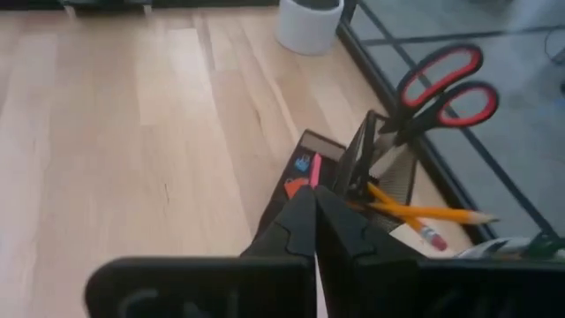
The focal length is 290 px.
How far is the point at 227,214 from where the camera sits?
0.966ft

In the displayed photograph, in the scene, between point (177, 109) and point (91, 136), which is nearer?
point (91, 136)

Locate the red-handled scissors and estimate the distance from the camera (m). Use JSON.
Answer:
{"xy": [442, 84], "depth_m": 0.235}

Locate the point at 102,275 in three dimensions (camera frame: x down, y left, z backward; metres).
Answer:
(0.014, 0.022, -0.035)

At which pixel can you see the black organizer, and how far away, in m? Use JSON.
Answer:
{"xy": [355, 155], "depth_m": 0.241}

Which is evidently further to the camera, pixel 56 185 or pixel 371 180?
pixel 56 185

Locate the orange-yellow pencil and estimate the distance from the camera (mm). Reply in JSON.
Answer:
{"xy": [424, 212], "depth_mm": 184}

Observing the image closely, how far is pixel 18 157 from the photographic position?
0.289 metres

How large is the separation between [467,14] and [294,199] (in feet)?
10.542

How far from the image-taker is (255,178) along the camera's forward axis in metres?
0.323

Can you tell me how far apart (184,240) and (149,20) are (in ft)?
1.158

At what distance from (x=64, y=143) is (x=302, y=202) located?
1.064ft

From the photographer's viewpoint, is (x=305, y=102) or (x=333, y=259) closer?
(x=333, y=259)

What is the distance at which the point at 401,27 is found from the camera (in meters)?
2.219

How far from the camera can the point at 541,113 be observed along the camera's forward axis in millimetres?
1890

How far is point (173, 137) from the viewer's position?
1.094 ft

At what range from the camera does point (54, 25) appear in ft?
1.308

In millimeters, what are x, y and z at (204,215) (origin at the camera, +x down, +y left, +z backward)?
(58, 77, -290)

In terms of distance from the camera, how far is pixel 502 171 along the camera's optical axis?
1.543 m

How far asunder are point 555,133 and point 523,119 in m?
0.200
